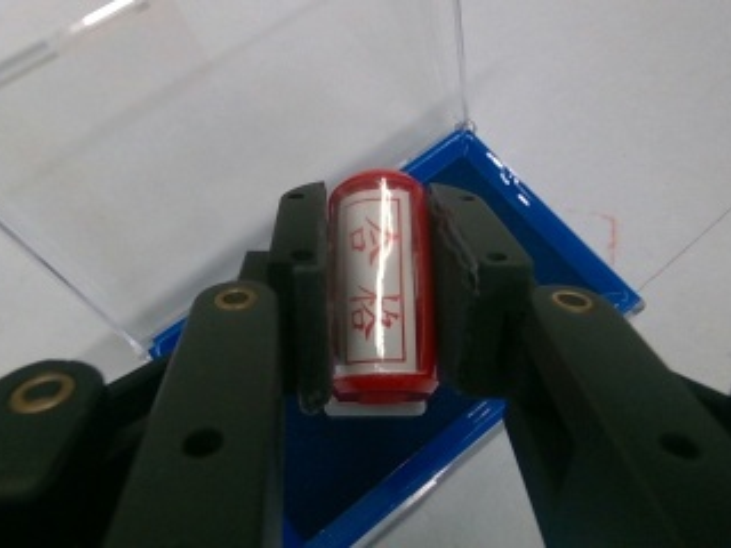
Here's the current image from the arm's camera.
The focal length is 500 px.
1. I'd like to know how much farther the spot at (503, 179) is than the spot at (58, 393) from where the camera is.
11.3 centimeters
